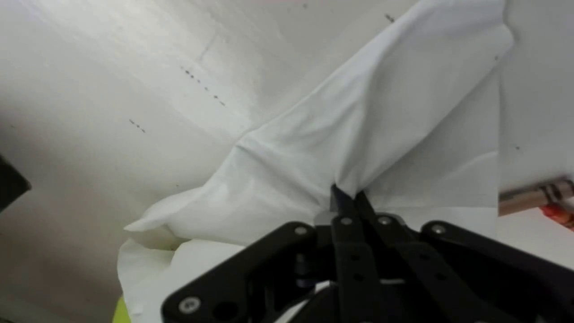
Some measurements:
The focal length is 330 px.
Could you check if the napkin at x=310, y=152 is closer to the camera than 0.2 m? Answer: Yes.
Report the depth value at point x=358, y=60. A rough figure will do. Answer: 0.13 m.
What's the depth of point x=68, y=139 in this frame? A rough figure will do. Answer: 0.17 m.
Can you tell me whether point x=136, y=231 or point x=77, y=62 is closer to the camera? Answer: Point x=77, y=62.
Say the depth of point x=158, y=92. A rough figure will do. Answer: 0.15 m.
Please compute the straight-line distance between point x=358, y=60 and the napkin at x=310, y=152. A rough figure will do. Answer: 0.05 m.
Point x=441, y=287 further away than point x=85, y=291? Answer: No.
